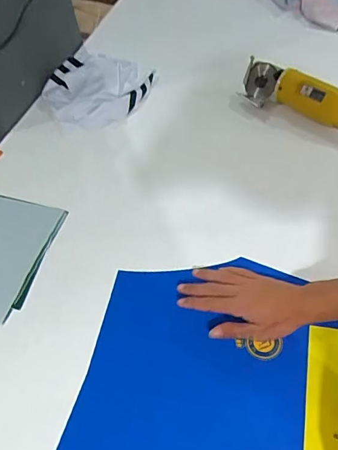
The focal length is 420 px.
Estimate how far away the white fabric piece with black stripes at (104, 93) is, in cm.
86.7
